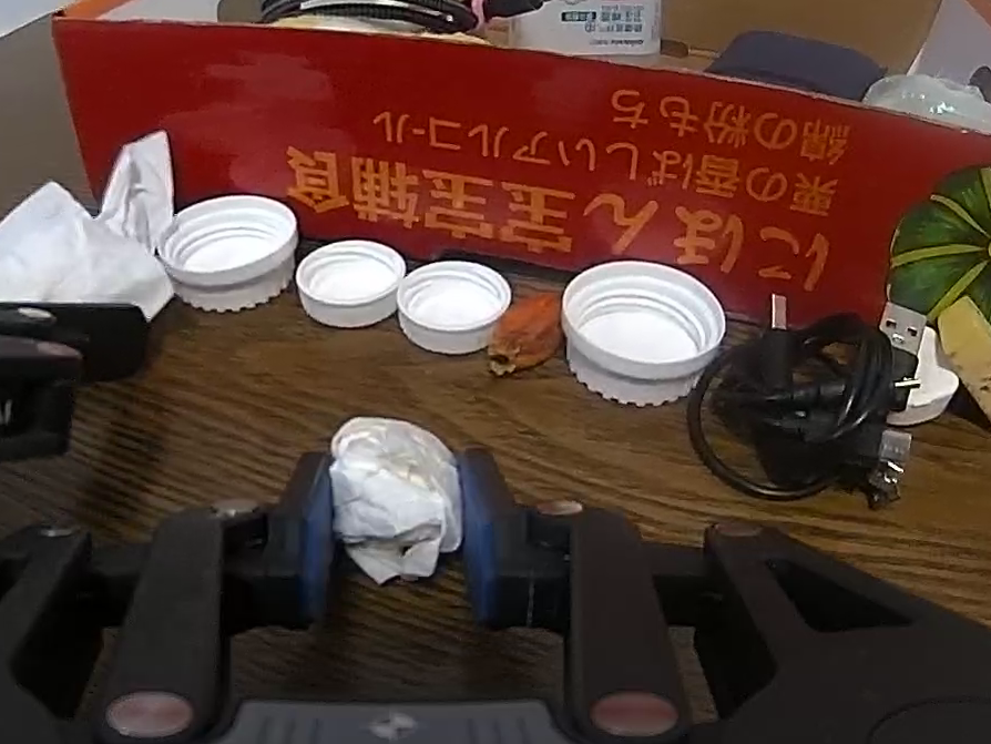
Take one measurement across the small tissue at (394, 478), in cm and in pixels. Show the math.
Real size ≈ 2.8 cm
Opposite edges: (390, 419), (402, 576)
Apparent size = √((402 − 390)² + (576 − 419)²) = 157 px
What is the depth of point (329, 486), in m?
0.131
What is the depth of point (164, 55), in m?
0.238
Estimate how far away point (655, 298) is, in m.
0.208
